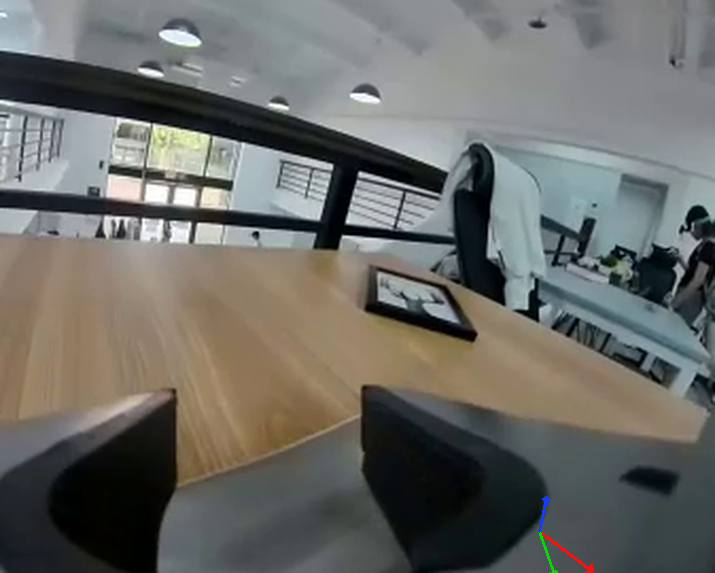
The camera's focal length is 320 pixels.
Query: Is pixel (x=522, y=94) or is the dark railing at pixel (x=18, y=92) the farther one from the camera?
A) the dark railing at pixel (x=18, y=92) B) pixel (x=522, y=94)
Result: B) pixel (x=522, y=94)
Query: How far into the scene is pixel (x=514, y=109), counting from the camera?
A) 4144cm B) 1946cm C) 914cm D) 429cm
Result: D) 429cm
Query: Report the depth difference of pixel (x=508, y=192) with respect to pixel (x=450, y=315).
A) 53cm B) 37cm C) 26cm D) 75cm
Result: B) 37cm
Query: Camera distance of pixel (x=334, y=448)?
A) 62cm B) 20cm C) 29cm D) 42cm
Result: B) 20cm
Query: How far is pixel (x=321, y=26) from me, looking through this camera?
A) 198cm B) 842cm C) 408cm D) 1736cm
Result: C) 408cm
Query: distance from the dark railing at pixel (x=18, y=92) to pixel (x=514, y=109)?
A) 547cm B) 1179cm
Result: A) 547cm
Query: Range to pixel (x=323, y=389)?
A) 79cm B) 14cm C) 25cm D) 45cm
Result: C) 25cm
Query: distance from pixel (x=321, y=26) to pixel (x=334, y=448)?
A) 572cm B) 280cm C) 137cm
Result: A) 572cm
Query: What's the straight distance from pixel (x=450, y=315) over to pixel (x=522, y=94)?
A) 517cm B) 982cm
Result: A) 517cm
